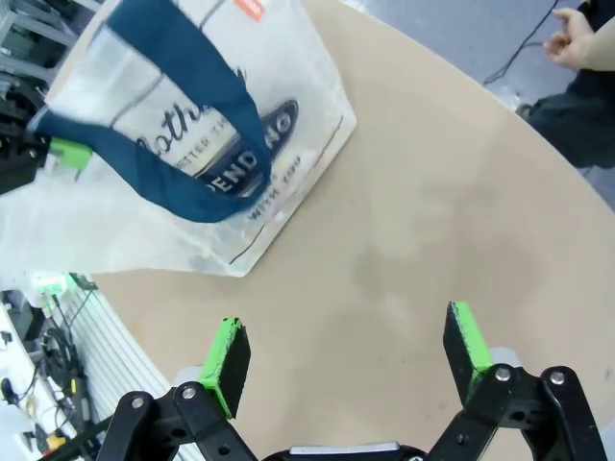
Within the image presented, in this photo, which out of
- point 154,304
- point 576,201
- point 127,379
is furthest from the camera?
point 127,379

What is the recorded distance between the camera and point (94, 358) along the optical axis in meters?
0.72

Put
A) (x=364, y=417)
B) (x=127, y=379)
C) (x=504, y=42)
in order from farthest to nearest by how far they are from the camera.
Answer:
(x=504, y=42) → (x=127, y=379) → (x=364, y=417)

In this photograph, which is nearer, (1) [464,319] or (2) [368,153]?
(1) [464,319]

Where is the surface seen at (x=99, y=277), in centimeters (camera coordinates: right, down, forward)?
(-36.5, 7.0, 53.1)

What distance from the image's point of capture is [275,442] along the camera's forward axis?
0.44m

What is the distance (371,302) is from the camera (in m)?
0.40

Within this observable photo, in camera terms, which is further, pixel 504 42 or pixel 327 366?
pixel 504 42

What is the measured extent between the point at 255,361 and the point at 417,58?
44.6 centimetres

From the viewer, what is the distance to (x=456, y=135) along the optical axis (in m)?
0.37

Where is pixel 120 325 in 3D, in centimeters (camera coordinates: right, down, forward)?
(-42.3, 19.8, 68.9)

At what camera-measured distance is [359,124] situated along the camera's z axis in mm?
403

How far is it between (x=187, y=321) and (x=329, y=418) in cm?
24.0

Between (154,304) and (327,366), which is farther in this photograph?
(154,304)

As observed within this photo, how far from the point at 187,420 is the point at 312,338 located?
346 millimetres

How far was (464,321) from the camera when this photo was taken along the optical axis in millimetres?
122

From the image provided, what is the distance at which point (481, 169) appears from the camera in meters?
0.36

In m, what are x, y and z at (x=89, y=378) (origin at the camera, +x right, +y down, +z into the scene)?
(-0.573, 0.372, 0.733)

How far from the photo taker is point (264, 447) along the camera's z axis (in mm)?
444

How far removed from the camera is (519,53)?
105.8cm

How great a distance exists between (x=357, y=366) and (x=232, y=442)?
355 mm

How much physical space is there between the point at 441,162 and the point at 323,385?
1.014 ft

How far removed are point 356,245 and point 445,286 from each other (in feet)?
0.37
